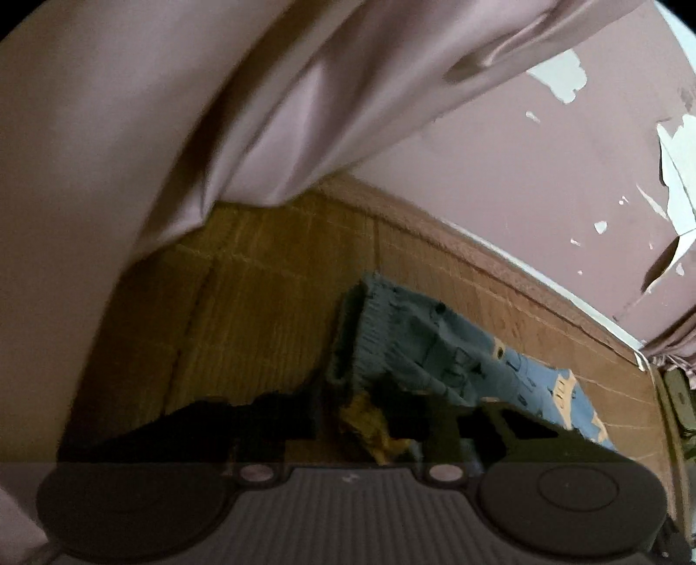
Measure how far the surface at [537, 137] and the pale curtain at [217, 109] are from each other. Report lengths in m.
0.324
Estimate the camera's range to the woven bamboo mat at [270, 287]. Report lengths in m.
0.180
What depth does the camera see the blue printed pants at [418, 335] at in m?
0.184
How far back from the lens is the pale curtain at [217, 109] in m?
0.111
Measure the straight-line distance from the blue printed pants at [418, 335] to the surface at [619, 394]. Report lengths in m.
0.462
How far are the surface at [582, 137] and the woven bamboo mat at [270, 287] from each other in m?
0.372
